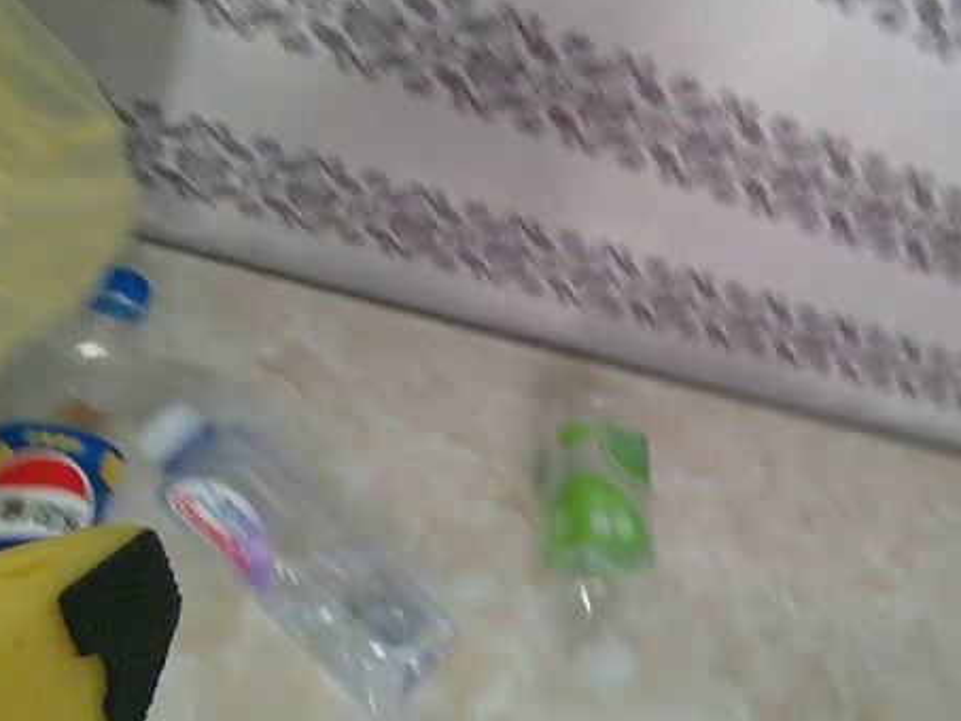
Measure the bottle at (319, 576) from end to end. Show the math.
Actual span ≈ 19.1 cm
Edges: (153, 419), (425, 677)
Apparent span = √((425 − 153)² + (677 − 419)²) = 375 px
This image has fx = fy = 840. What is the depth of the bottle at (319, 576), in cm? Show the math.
Depth = focal length × actual span ÷ apparent span = 840 × 19.1 ÷ 375 = 42.8 cm
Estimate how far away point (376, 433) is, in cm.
49.1
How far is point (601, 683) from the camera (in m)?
0.471
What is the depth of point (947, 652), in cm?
59.2
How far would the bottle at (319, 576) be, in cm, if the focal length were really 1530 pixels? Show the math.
Depth = focal length × actual span ÷ apparent span = 1530 × 19.1 ÷ 375 = 77.9 cm
